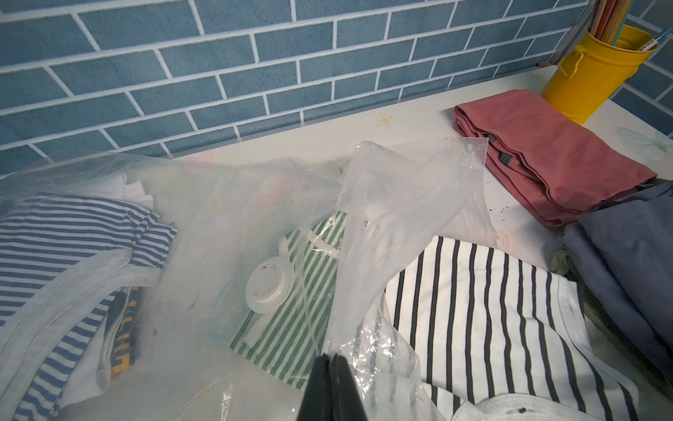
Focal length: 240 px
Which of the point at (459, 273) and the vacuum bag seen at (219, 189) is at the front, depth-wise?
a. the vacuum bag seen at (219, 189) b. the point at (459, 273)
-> b
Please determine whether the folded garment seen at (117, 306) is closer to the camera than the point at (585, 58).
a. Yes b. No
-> a
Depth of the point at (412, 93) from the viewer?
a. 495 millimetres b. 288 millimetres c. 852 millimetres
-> a
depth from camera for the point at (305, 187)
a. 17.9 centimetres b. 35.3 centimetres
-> b
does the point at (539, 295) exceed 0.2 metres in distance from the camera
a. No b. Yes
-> b
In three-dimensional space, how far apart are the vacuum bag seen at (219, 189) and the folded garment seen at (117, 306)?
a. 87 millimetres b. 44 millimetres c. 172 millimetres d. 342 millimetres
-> c
